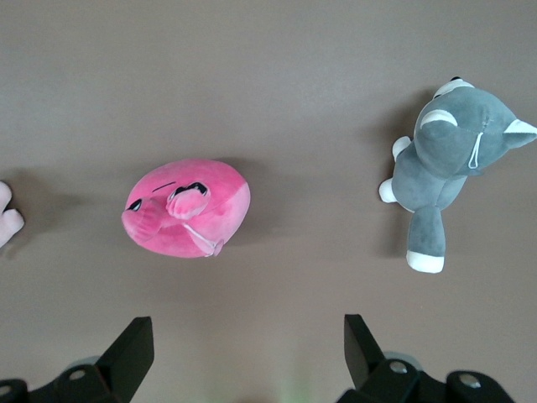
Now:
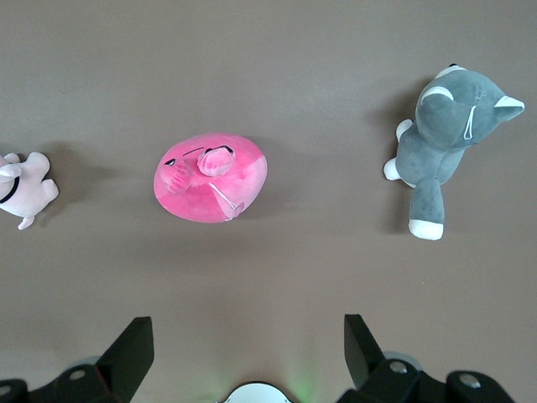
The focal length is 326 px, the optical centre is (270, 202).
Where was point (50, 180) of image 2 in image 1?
[13, 211]
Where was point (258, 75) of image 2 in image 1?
[238, 89]
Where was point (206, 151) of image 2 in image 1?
[176, 192]
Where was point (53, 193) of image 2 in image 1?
[17, 224]
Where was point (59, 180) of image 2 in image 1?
[23, 210]
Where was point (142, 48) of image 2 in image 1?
[105, 62]
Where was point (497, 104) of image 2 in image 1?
[507, 130]
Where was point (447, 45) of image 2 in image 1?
[449, 52]
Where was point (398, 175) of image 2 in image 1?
[394, 199]
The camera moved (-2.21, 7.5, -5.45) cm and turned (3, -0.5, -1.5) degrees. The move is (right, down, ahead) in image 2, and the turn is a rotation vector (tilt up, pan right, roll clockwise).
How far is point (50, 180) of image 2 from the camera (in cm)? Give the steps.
Match in image 1: (13, 211)
Lens distortion: small
With the camera's turn undone = (13, 211) rotated by (-3, 0.5, 1.5) degrees = (17, 221)
Parallax in y = 221 - 180 = 41 px
Pixels from centre = 221 - 202 = 19 px
Depth = (focal length × move down - pixels from centre × move ahead) / parallax = (326 × 7.5 - 19 × (-5.45)) / 41 = (2445 - (-103.55)) / 41 = 2548.55 / 41 = 62.2 cm
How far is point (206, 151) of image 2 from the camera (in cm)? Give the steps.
Match in image 1: (176, 192)
Lens distortion: small
With the camera's turn undone = (176, 192) rotated by (-3, 0.5, 1.5) degrees = (179, 207)
Parallax in y = 207 - 151 = 56 px
Pixels from centre = 207 - 202 = 5 px
Depth = (focal length × move down - pixels from centre × move ahead) / parallax = (326 × 7.5 - 5 × (-5.45)) / 56 = (2445 - (-27.25)) / 56 = 2472.25 / 56 = 44.1 cm
